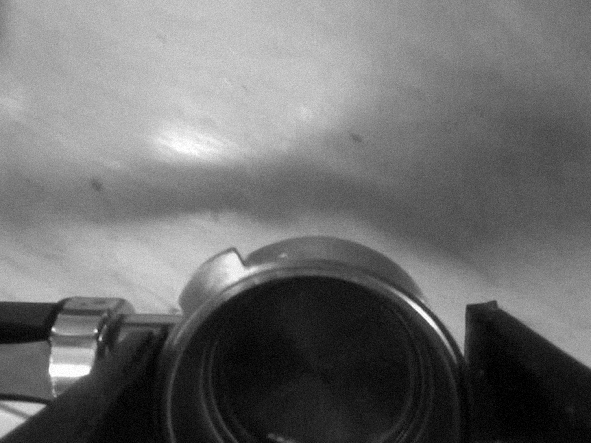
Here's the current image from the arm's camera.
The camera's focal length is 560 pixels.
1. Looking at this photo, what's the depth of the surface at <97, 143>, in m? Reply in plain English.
About 0.215m.
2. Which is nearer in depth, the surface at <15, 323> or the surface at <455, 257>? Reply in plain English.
It looks like the surface at <15, 323> is nearer.
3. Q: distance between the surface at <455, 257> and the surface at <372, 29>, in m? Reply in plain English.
Roughly 0.087m in a straight line.
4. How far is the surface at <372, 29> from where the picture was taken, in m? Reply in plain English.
Somewhere near 0.189m.
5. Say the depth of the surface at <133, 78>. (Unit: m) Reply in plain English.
Around 0.205m.
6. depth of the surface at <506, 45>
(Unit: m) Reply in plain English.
It's about 0.185m away.
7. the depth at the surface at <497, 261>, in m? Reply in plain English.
Somewhere near 0.209m.
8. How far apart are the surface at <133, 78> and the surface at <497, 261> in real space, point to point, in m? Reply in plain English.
0.148m or so.
